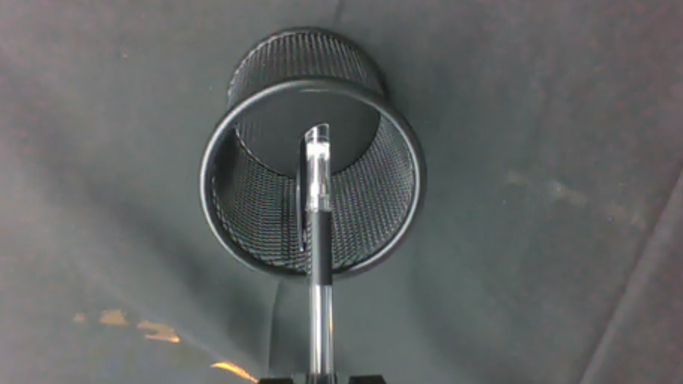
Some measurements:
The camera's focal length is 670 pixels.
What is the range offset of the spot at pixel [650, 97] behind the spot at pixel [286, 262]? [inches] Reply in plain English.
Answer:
About 2.8 inches.
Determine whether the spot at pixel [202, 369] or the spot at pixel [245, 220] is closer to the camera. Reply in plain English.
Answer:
That's the spot at pixel [245, 220].
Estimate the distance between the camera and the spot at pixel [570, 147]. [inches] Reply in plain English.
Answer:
I'd estimate 14.6 inches.
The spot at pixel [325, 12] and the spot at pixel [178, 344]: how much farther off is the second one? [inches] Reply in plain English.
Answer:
Roughly 3.1 inches farther from the camera.
